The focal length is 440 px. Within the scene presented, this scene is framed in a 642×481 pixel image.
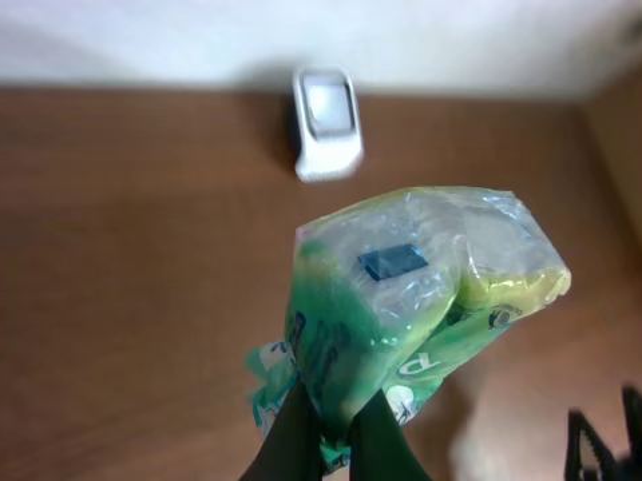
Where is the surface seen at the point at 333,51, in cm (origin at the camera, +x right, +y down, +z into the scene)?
(1.8, -26.5, 60.7)

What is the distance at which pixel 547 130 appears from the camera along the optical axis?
2.917 feet

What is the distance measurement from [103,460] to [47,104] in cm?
39.8

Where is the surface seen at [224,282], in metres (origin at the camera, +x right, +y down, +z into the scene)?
(-0.116, 0.051, 0.530)

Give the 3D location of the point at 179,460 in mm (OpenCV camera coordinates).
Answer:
(-146, 228, 453)

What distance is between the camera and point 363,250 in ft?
0.279

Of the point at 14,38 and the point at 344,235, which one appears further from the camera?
the point at 14,38

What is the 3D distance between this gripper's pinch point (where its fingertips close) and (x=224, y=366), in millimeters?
434

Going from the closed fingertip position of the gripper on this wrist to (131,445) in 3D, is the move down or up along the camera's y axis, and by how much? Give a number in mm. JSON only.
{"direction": "down", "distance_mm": 173}

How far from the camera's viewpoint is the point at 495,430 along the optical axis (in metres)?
0.611

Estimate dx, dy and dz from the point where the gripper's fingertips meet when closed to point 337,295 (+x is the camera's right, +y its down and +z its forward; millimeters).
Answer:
(0, -24, -15)

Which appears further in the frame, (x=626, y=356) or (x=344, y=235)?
(x=626, y=356)

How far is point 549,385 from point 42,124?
793 millimetres

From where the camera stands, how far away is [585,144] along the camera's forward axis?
929 millimetres

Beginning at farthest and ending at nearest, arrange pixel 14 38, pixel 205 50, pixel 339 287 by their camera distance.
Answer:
pixel 205 50 → pixel 14 38 → pixel 339 287

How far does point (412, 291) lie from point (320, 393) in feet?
0.084

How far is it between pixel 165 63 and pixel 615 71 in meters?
0.877

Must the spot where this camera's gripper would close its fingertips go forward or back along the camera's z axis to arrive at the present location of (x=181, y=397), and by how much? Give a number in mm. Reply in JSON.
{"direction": "forward", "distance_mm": 377}

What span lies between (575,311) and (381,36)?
1.888ft

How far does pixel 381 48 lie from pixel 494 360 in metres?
0.494

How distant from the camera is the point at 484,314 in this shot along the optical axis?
96 mm

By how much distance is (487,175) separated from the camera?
772 millimetres

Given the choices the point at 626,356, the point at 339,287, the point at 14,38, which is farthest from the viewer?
the point at 626,356

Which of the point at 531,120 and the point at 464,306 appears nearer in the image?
the point at 464,306

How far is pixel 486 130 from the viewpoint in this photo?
809mm

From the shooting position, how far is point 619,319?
2.602 feet

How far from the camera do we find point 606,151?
94.5cm
